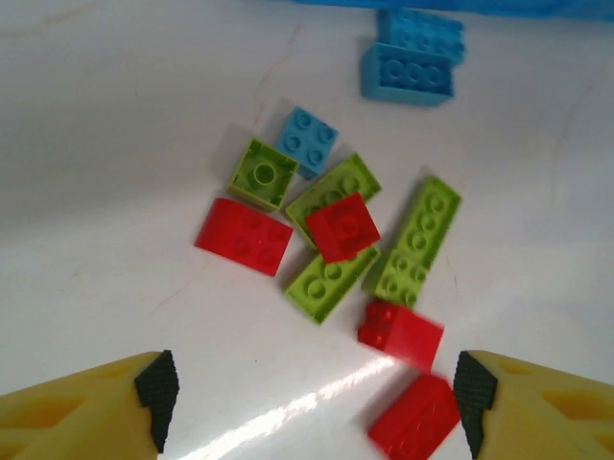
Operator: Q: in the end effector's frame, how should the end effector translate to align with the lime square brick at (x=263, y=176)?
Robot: 0.029 m left / 0.003 m up
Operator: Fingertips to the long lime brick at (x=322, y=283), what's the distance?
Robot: Around 0.141 m
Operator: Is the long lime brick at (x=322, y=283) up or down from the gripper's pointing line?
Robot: Down
